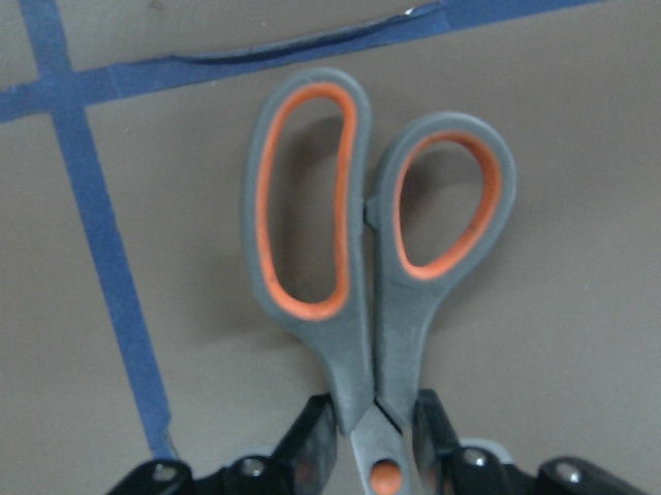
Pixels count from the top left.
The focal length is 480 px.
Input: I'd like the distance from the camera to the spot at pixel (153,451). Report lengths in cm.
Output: 16 centimetres
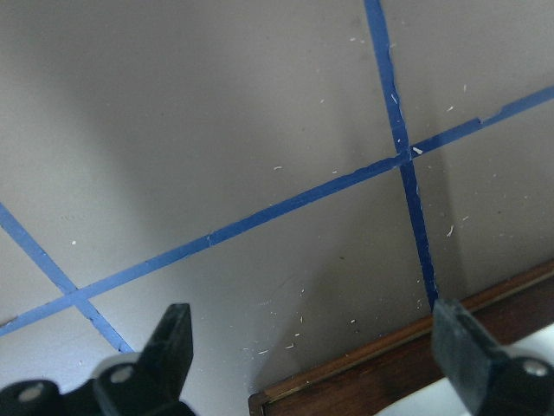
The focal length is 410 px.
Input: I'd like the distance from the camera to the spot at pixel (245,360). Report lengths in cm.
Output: 33 centimetres
